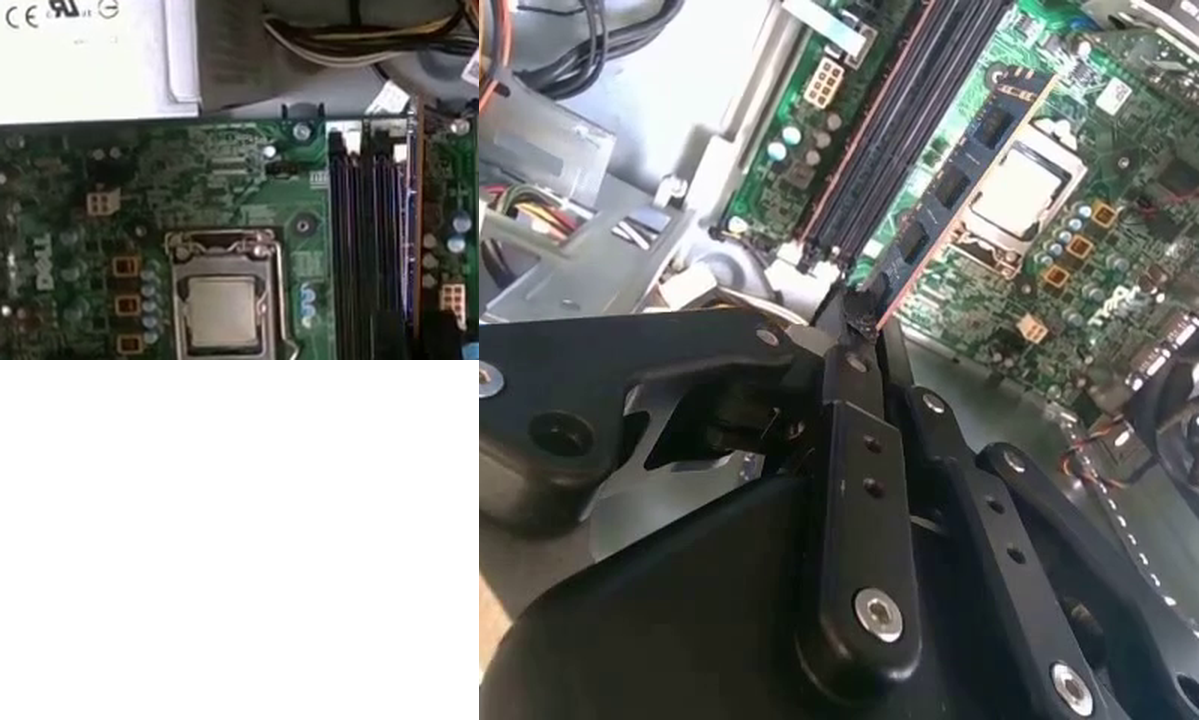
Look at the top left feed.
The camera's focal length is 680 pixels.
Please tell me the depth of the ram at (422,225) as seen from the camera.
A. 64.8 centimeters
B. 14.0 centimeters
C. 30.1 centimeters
C. 30.1 centimeters
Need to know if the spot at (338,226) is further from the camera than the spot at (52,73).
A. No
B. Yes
B. Yes
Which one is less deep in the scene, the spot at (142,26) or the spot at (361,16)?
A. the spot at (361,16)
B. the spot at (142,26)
B. the spot at (142,26)
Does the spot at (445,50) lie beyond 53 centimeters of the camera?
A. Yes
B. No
B. No
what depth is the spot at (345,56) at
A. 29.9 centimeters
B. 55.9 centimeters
A. 29.9 centimeters
